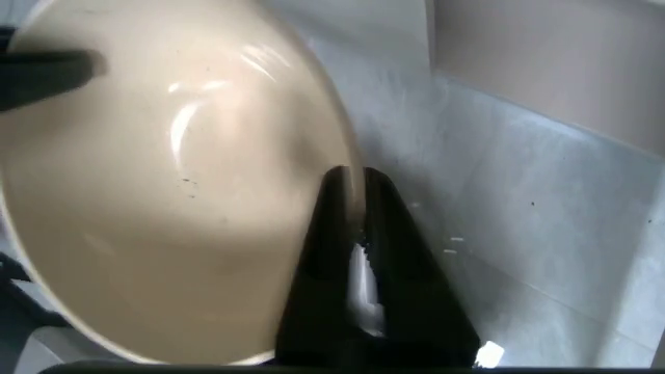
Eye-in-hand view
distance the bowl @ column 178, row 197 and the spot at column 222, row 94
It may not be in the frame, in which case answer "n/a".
5.9cm.
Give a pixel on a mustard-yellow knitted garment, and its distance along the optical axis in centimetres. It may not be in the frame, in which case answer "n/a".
n/a
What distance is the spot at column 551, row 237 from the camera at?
57.9cm.
